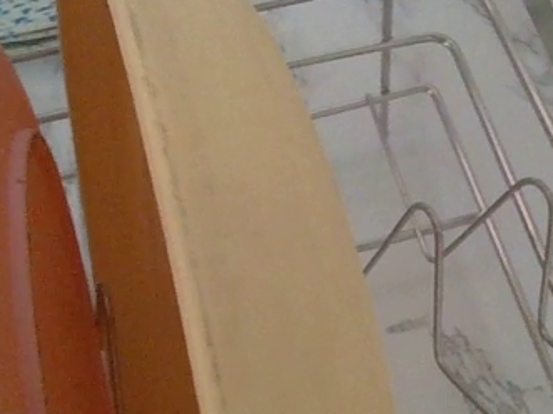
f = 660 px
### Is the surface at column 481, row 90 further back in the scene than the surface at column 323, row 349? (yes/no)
yes

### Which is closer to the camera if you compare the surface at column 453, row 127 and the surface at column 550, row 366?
surface at column 550, row 366

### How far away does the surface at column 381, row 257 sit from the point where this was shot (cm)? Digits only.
26.7

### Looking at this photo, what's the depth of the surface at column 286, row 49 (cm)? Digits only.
31.8

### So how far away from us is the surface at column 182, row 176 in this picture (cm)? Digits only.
5.6

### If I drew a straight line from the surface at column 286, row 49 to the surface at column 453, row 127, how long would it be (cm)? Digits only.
8.9

